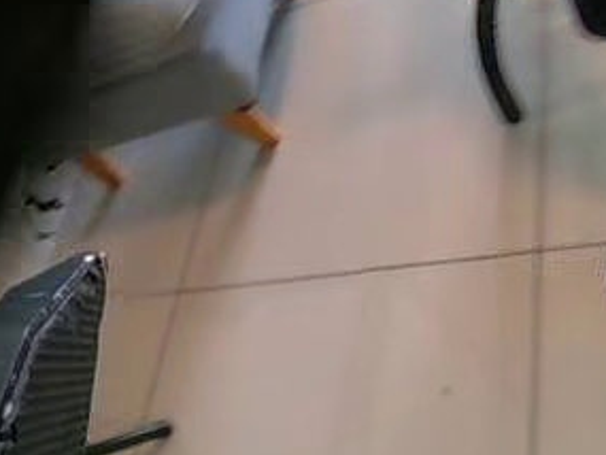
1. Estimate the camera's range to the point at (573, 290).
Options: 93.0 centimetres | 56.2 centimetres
93.0 centimetres
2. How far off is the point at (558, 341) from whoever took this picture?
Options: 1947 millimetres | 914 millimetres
914 millimetres
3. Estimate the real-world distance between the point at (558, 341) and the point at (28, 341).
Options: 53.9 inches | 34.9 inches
34.9 inches
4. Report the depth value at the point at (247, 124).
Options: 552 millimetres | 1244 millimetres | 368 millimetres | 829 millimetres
1244 millimetres
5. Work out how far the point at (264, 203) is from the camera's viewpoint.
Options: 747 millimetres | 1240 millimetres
1240 millimetres
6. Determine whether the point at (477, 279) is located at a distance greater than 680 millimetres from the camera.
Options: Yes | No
Yes
